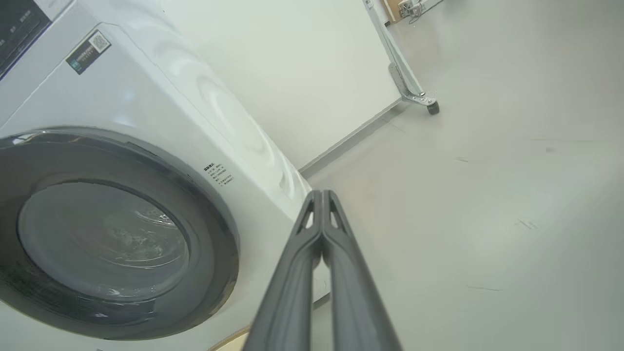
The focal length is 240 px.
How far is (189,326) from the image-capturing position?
1.720 ft

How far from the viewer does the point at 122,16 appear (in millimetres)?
338

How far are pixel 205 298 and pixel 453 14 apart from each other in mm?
2292

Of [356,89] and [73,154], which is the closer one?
[73,154]

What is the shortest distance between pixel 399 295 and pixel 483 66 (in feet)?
3.35

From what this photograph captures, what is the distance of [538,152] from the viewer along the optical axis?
0.57 meters

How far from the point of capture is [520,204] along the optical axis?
0.51 meters

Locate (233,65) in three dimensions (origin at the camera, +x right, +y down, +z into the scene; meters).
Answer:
(-0.283, -0.465, 0.872)

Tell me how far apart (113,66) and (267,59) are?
66.1 centimetres

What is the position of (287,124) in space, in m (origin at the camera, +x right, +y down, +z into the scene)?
(-0.099, -0.289, 1.010)

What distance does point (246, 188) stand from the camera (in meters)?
0.43

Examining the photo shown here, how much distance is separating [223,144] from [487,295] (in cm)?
55.1

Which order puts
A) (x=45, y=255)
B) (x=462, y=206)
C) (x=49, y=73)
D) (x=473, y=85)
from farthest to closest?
(x=473, y=85) > (x=462, y=206) > (x=45, y=255) > (x=49, y=73)

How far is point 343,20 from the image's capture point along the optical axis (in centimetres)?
86.8

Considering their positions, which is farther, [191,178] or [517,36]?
[517,36]

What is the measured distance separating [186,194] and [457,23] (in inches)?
77.36

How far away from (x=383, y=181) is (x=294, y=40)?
23.81 inches

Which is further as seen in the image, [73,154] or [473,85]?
[473,85]

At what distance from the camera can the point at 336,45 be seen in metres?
0.90

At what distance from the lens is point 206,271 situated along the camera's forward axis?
1.533 feet

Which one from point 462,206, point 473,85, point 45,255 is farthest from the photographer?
point 473,85

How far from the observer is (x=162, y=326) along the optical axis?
51.4 cm

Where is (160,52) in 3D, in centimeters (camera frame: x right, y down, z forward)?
(-24.7, -23.0, 38.7)
